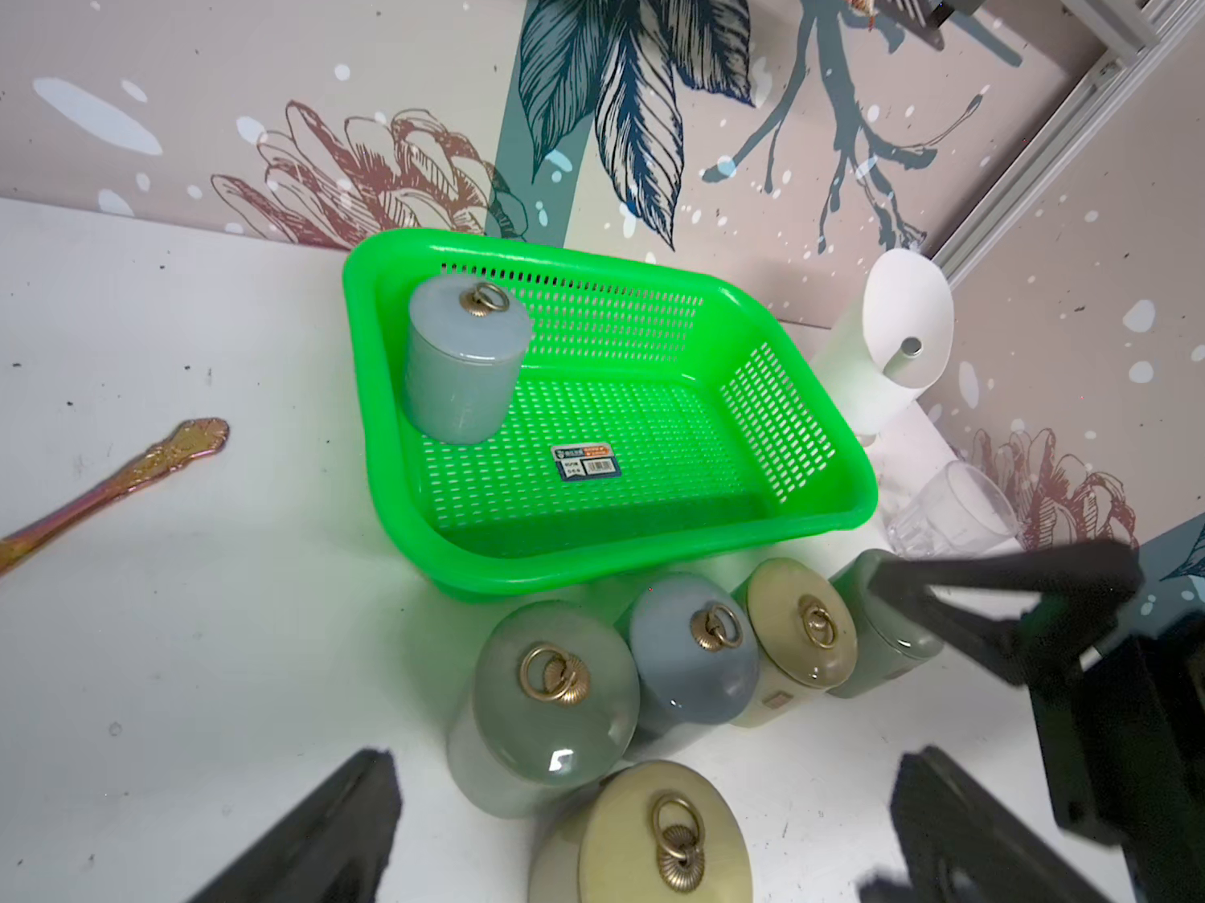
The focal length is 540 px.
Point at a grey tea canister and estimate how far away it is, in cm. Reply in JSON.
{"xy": [465, 359], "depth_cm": 34.4}
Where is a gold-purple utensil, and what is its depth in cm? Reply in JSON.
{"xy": [55, 526], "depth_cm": 27.6}
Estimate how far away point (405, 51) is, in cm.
43.3
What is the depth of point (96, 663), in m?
0.25
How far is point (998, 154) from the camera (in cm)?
74.3
